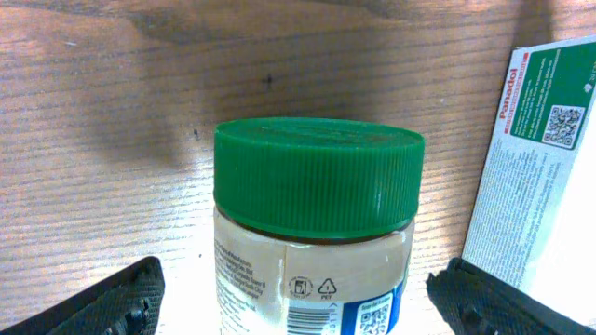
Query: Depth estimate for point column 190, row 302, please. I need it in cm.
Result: 14.8 centimeters
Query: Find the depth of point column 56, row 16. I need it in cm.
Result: 11.1 centimeters
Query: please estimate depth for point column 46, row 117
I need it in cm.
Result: 11.9 centimeters
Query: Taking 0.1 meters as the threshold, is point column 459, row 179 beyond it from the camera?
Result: yes
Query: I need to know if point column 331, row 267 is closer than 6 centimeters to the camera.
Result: no
